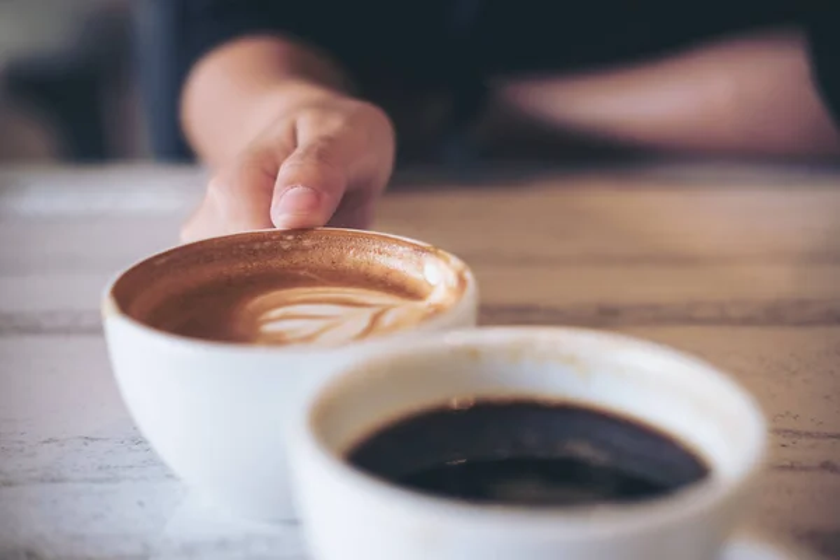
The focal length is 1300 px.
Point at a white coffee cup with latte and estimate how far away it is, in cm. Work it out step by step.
Position in the image: (262, 340)
Endpoints: (130, 410), (441, 251)
Apparent size = √((441 − 130)² + (410 − 251)²) = 349 px
Actual size ≈ 10.0 cm
Distance from the camera = focal length × actual size ÷ apparent size = 1300 × 10.0 ÷ 349 = 37.2 cm
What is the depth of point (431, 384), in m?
0.33
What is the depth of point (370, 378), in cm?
32.2
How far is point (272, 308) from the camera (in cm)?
39.1
